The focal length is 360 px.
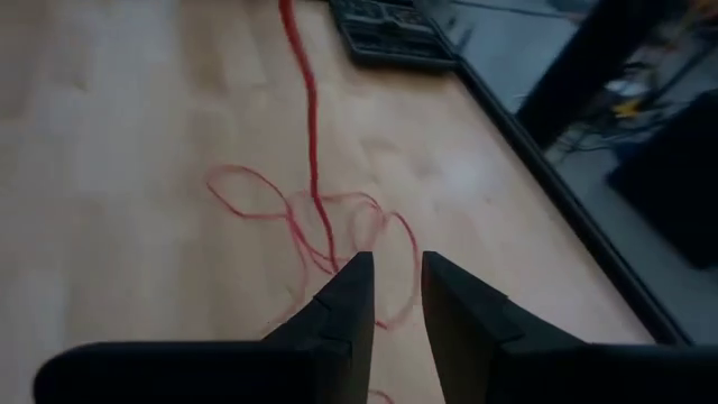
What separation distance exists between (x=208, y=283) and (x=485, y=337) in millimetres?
249

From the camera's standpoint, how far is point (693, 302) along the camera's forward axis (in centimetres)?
153.7

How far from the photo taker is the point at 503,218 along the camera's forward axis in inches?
15.66

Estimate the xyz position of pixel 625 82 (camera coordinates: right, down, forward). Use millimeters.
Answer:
(1586, -732, 2173)

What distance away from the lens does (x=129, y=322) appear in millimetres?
239

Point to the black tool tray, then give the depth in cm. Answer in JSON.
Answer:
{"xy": [393, 33], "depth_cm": 55.9}

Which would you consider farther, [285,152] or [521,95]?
[521,95]

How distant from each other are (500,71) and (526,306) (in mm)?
2483

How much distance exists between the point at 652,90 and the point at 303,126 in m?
2.597

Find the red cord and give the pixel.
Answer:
[323,216]

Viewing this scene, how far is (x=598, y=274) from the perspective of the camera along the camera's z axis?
1.260 ft

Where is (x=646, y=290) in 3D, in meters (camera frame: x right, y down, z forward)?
(0.287, 0.087, 0.364)

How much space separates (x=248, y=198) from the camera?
1.064 ft

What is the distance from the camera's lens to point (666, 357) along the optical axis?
0.115 ft

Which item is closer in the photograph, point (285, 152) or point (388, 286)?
point (388, 286)

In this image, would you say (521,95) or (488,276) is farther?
(521,95)

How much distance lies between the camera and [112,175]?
302mm

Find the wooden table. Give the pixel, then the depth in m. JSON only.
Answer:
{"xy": [136, 135], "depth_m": 0.333}

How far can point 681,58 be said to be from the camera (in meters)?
2.439

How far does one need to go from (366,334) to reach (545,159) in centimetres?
45.1
